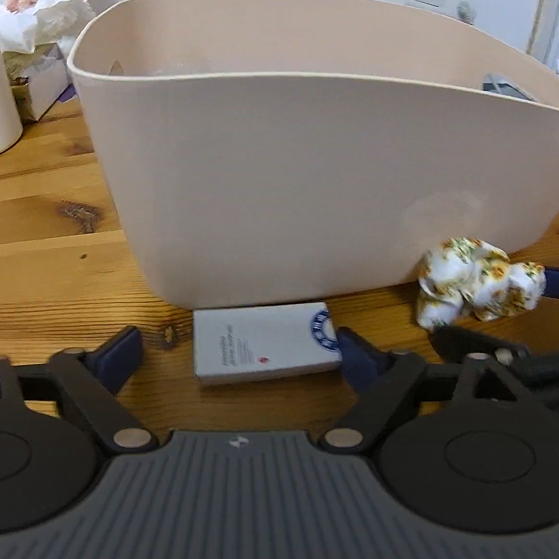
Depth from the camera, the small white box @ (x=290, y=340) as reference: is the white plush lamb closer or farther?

farther

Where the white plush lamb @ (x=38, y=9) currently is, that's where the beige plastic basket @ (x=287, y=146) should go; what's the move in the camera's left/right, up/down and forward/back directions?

left: 24.1 centimeters, then up: 24.5 centimeters, then forward: 20.5 centimeters

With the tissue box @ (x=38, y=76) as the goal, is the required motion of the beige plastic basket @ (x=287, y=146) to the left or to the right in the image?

left

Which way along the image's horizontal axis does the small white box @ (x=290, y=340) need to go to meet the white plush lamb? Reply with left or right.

left

